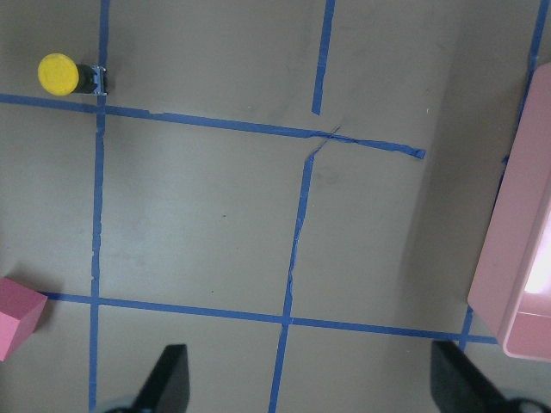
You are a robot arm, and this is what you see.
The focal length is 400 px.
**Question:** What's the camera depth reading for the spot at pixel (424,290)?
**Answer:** 0.505 m.

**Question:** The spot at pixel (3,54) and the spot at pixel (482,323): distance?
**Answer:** 0.657 m.

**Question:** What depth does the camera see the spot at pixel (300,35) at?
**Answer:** 0.439 m.

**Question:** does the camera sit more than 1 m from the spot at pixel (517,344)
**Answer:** Nope.

